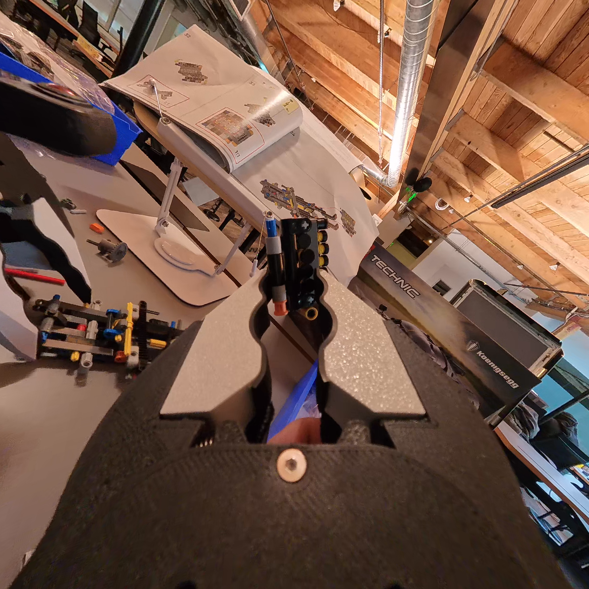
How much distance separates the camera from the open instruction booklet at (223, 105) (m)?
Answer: approx. 0.375 m
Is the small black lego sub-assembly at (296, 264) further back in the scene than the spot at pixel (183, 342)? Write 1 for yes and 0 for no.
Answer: 1
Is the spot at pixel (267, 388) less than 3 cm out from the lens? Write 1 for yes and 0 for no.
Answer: 0
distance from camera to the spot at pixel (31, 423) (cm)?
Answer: approx. 16.8 cm
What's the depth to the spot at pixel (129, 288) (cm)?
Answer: approx. 31.9 cm
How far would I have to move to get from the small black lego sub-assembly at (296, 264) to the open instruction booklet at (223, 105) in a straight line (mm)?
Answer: approx. 382 mm
